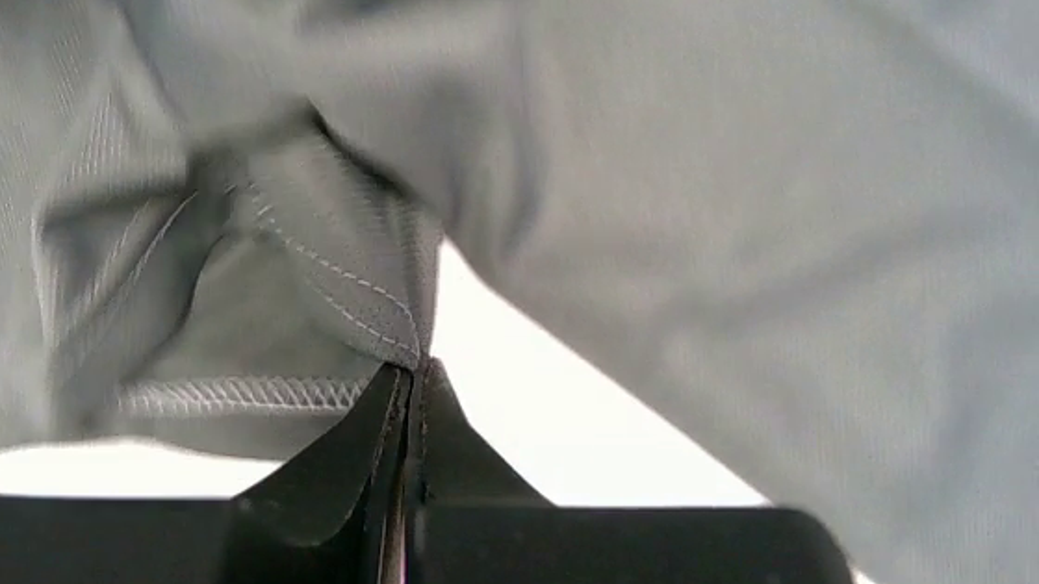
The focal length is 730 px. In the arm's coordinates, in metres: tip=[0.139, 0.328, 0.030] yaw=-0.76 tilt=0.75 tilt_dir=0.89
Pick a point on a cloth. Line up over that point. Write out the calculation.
Cloth: pixel (702, 91)
Spot straight below the gripper: (424, 359)
Error right in the picture ~ 0.060 m
Error up in the picture ~ 0.059 m
Picture right, in the arm's axes = (cos(yaw), sin(yaw)) = (cos(-0.76), sin(-0.76)) = (0.725, -0.689)
Picture up, in the arm's axes = (-sin(yaw), cos(yaw)) = (0.689, 0.725)
Move = error right * picture right + error up * picture up = 0.060 * (0.725, -0.689) + 0.059 * (0.689, 0.725) = (0.084, 0.001) m
Goal = tip + move = (0.139, 0.328) + (0.084, 0.001) = (0.223, 0.329) m
Distance to move = sqrt(0.084**2 + 0.001**2) = 0.084 m
Lined up before the move (within 0.02 m)? 0.084 >= 0.02, so no
